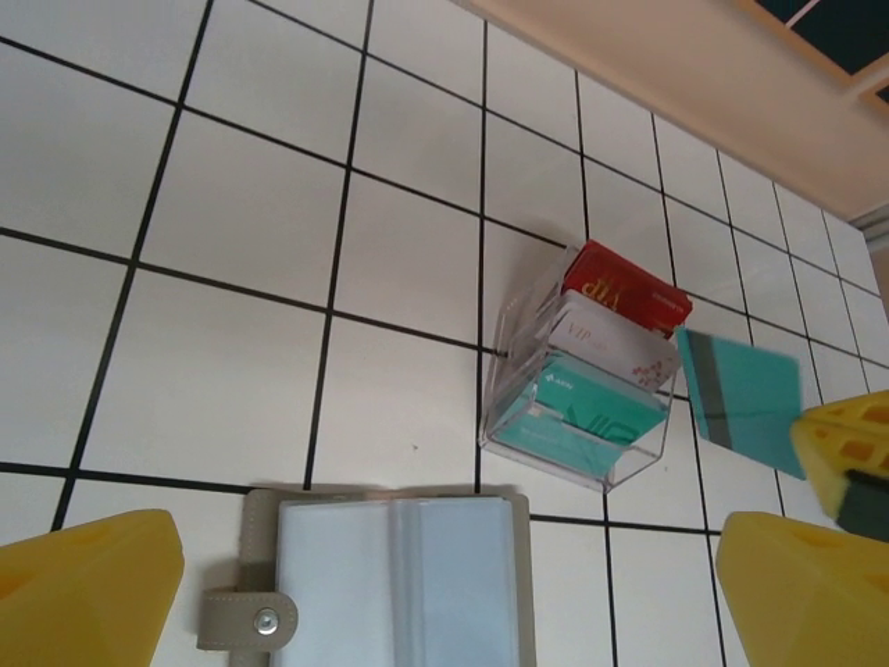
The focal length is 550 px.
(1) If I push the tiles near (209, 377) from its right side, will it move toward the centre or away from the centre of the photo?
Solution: away from the centre
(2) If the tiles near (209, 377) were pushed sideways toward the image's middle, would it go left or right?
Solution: right
